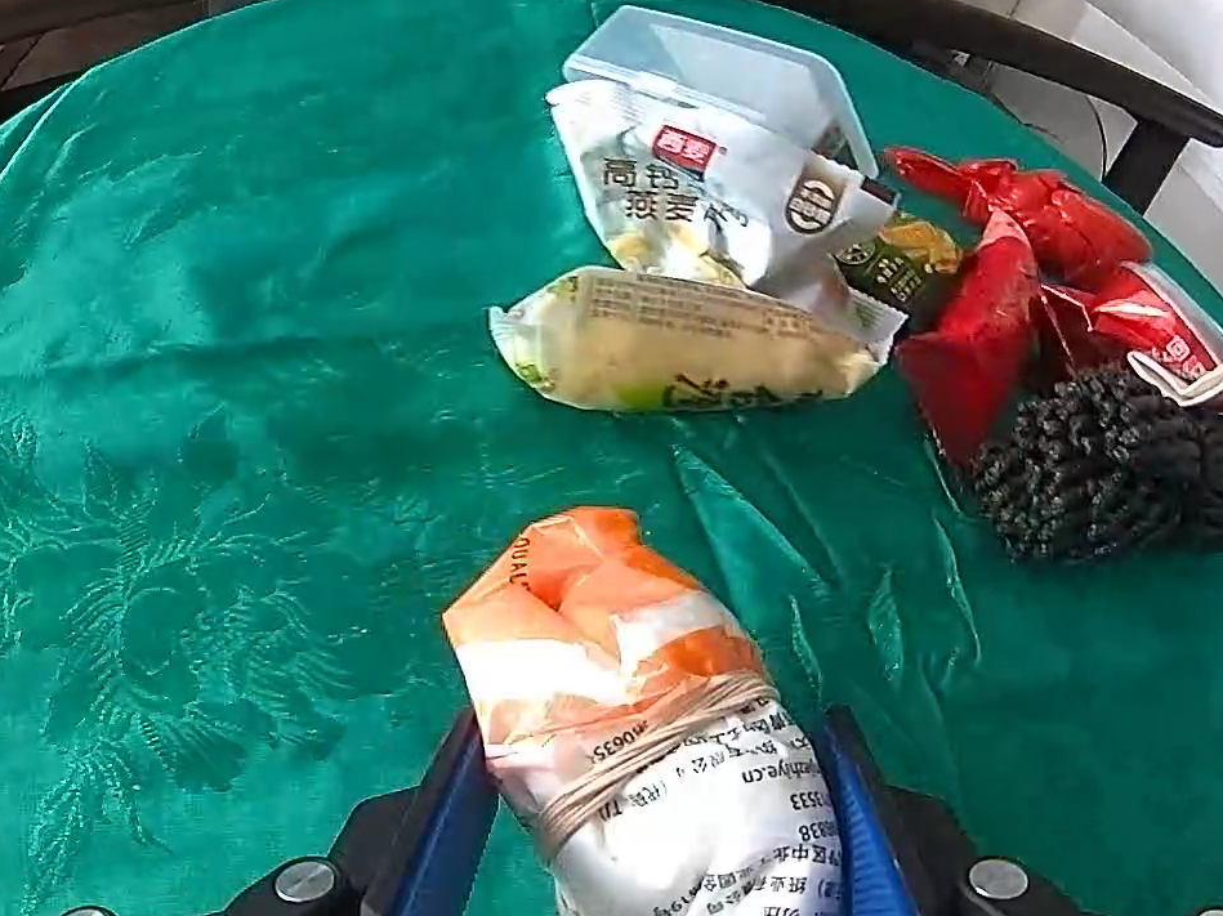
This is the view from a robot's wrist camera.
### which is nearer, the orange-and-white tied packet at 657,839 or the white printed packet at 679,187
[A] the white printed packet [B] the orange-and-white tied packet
B

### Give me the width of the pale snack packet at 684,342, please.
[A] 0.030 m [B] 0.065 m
A

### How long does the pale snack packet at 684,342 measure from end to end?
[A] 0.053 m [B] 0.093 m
B

